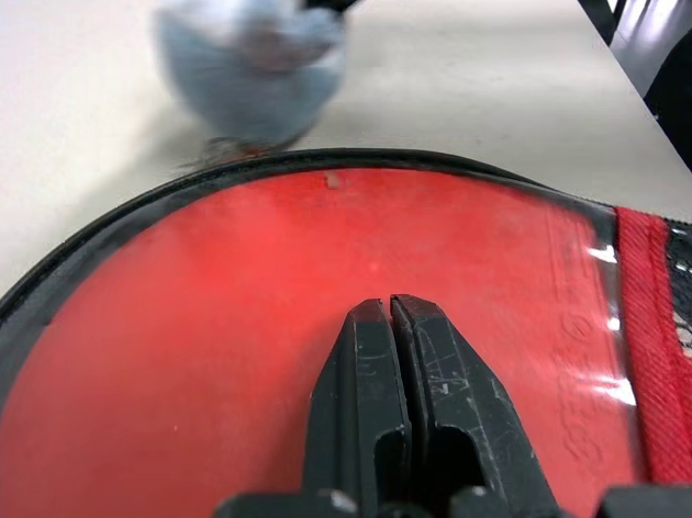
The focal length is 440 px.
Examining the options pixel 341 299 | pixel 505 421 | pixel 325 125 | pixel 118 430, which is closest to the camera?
pixel 505 421

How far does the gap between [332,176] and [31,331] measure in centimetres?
9.8

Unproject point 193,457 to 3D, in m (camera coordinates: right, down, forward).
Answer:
(-0.033, 0.043, 0.091)

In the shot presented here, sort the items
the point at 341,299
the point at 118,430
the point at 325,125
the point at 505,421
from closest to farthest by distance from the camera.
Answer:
1. the point at 505,421
2. the point at 118,430
3. the point at 341,299
4. the point at 325,125

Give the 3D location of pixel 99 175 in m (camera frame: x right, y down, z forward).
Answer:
(-0.104, -0.036, 0.180)

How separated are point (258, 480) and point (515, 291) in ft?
0.263

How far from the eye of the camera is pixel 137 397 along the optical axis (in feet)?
0.327

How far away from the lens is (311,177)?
0.146 meters

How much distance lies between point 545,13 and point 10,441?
1.102 ft

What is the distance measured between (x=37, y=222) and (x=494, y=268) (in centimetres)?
16.7

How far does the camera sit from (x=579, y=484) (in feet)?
0.280

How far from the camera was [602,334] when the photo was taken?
0.354ft

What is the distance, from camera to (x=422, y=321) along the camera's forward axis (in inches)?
3.23

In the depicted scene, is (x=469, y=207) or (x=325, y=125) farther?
(x=325, y=125)

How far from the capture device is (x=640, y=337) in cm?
10.7

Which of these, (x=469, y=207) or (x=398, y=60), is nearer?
(x=469, y=207)

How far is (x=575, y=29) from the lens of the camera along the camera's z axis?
0.843 feet

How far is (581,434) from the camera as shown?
0.093 meters

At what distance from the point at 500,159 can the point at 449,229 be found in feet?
0.230

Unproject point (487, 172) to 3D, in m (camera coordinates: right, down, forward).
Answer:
(0.048, -0.029, 0.146)

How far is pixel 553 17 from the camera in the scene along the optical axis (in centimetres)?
26.9

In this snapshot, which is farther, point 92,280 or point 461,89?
point 461,89

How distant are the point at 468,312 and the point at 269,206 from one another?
6.9 cm
